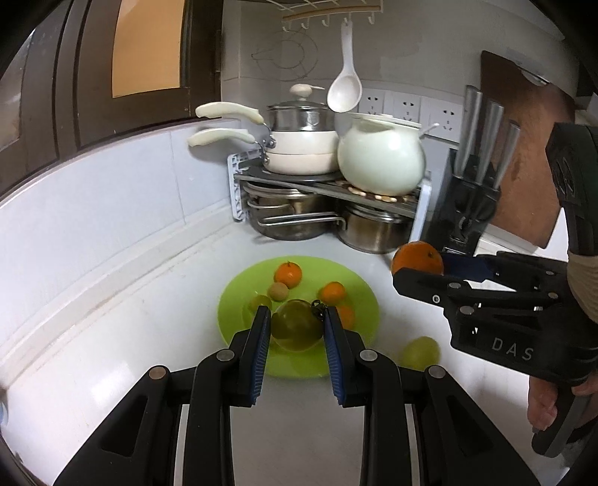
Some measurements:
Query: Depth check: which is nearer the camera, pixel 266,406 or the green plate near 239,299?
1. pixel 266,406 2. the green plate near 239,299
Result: 1.
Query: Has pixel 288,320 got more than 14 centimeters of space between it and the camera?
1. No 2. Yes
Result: 1.
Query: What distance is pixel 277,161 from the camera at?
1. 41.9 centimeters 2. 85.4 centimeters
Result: 1.
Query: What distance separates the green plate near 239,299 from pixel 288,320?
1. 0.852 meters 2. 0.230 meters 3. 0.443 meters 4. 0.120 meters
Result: 2.
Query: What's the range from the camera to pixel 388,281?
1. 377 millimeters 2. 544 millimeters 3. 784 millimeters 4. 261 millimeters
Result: 1.
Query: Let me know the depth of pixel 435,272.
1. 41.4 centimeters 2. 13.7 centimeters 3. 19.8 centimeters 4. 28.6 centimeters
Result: 2.
